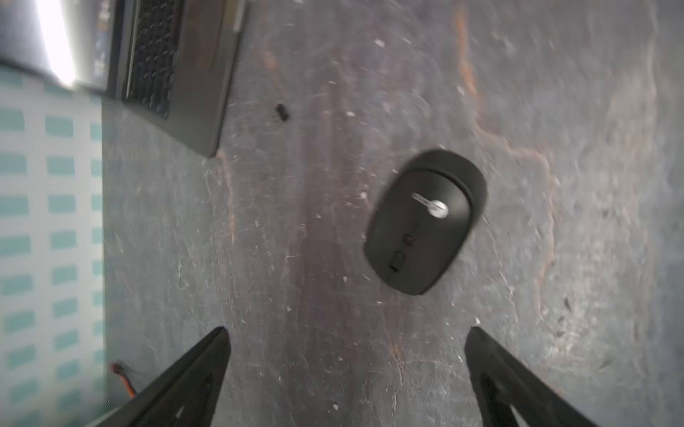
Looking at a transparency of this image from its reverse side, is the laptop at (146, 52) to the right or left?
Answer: right
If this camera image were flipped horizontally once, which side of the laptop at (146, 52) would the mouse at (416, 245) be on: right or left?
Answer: left
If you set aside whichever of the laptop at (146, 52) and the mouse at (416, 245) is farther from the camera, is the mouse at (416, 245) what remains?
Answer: yes
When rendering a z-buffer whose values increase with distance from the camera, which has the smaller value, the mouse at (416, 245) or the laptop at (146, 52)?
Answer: the mouse
